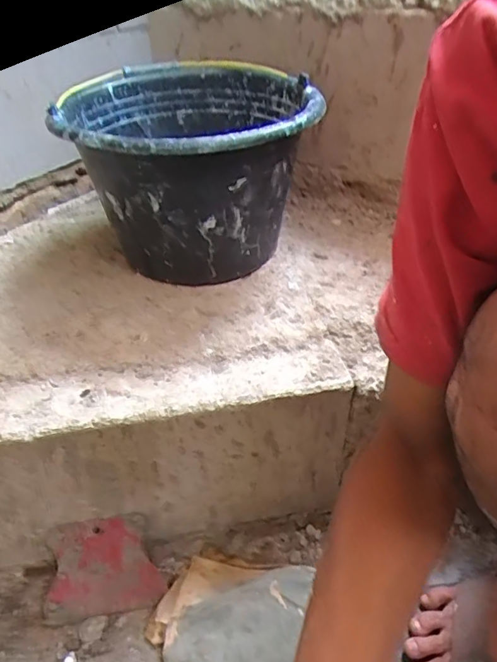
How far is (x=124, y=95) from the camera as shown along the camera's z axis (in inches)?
25.67

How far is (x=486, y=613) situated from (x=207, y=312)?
41.0 centimetres

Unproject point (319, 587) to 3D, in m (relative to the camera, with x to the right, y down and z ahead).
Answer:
(0.050, 0.182, 0.358)

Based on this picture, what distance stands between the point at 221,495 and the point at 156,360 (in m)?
0.17

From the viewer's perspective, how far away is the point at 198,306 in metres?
0.57

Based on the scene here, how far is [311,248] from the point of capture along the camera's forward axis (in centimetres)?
66.6

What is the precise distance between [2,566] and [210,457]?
26.7cm

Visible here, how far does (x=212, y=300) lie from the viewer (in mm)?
580

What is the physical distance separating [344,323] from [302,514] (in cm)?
23.9

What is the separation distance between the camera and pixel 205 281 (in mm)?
597

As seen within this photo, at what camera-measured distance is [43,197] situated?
100.7cm

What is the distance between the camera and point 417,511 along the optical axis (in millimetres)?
366

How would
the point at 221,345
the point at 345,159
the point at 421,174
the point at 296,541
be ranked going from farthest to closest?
the point at 345,159
the point at 296,541
the point at 221,345
the point at 421,174

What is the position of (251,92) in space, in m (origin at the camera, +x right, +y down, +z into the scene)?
(0.004, -0.304, 0.641)

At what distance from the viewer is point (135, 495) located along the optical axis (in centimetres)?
51.5

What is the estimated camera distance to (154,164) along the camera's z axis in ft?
1.55

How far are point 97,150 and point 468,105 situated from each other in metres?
0.36

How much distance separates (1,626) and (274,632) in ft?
0.94

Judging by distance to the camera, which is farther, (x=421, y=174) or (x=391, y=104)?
(x=391, y=104)

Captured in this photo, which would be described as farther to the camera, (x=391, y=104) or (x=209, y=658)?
(x=391, y=104)

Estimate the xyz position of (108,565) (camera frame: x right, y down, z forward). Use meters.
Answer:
(-0.147, 0.247, 0.531)

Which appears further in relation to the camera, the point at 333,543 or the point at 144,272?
the point at 144,272

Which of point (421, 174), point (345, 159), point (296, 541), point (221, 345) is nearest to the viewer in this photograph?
point (421, 174)
